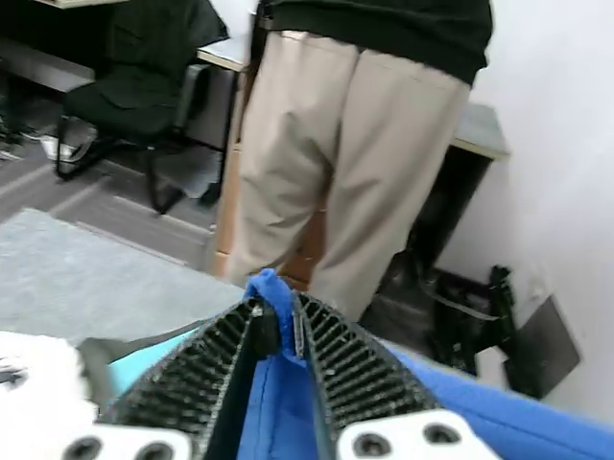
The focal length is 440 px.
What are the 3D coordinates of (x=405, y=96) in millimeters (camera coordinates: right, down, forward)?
(185, -216, 738)

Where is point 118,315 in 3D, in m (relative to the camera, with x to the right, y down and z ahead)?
(-0.230, 0.118, 0.568)

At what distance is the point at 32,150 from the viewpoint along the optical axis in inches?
79.88

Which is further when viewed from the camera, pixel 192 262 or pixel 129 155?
pixel 129 155

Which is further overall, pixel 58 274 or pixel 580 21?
pixel 580 21

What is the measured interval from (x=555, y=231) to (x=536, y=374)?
0.452 metres

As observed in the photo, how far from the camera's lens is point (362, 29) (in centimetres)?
71.1

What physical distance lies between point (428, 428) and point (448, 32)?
0.727 m

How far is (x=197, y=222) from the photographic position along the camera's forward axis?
1.763 meters

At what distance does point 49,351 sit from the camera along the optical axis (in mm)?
463

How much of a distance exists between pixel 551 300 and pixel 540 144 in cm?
49.2

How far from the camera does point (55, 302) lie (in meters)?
0.572

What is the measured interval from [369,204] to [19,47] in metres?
1.990

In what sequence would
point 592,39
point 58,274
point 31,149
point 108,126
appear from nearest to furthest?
point 58,274, point 592,39, point 108,126, point 31,149

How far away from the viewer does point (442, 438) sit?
76 mm

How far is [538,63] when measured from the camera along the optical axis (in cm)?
132.3

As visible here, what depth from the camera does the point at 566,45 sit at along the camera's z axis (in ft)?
4.123

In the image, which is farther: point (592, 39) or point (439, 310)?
point (439, 310)

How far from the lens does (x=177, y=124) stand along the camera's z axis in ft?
5.354

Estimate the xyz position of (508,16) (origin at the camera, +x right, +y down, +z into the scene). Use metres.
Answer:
(0.645, -0.629, 1.324)

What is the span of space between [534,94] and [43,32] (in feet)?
6.355

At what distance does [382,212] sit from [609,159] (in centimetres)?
81.1

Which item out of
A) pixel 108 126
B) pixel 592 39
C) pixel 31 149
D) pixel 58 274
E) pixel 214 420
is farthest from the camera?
pixel 31 149
